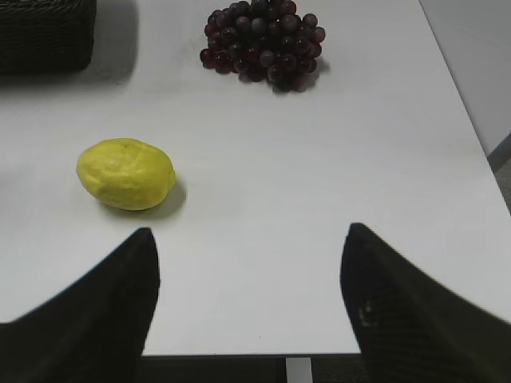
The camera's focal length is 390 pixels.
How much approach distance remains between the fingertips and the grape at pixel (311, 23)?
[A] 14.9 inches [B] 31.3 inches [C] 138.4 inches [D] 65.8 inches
A
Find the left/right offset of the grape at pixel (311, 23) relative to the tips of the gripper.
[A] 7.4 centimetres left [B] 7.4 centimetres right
B
